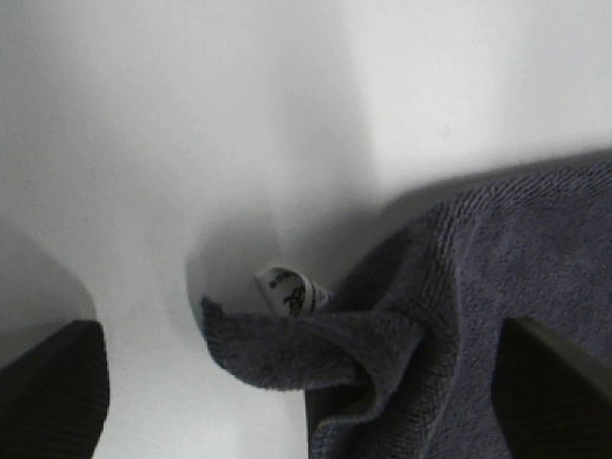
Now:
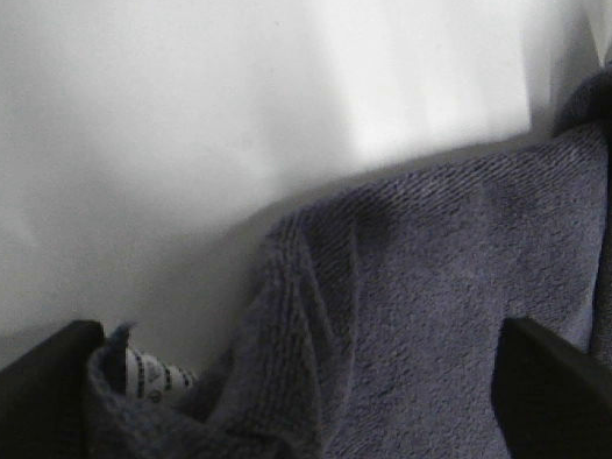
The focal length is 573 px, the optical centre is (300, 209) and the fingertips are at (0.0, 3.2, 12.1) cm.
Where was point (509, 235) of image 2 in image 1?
out of view
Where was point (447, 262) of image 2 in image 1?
[573, 250]
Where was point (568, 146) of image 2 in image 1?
out of view
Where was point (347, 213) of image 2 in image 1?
[515, 196]
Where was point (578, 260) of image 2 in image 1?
out of view
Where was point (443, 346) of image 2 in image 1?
[558, 321]
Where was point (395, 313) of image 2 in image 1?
[529, 287]
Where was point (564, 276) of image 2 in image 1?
out of view
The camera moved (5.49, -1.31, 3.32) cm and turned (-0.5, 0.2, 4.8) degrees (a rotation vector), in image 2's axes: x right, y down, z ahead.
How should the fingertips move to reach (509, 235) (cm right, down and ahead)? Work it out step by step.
Same point in image 1: out of view, so can't triangulate
Depth ~ 19.4 cm
Right of the camera = (x - centre x) * depth / focal length = (509 - 300) * 19.4 / 573 = 7.1 cm
Down from the camera = (y - centre y) * depth / focal length = (235 - 209) * 19.4 / 573 = 0.9 cm
Offset = (right, down, depth) - fingertips = (7.1, 0.9, 19.4) - (0.0, 3.2, 12.1) = (7.1, -2.3, 7.3) cm
Is that point where the fingertips would close? no
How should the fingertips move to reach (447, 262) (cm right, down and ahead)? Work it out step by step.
Same point in image 1: (573, 250)
Lens distortion: small
Corrected for the turn = (573, 250) rotated by (0.5, -0.2, -4.8) degrees = (573, 222)
Disparity in x = 573 - 447 = 126 px
Pixels from centre = 573 - 300 = 273 px
Depth = (focal length * move right - pixels from centre * move ahead) / disparity = (573 * 5.49 - 273 * 3.32) / 126 = (3145.77 - 906.36) / 126 = 2239.41 / 126 = 17.8 cm
Right of the camera = (x - centre x) * depth / focal length = (447 - 300) * 17.8 / 573 = 4.6 cm
Down from the camera = (y - centre y) * depth / focal length = (262 - 209) * 17.8 / 573 = 1.6 cm
Offset = (right, down, depth) - fingertips = (4.6, 1.6, 17.8) - (0.0, 3.2, 12.1) = (4.6, -1.6, 5.7) cm
Is that point where the fingertips would close? no
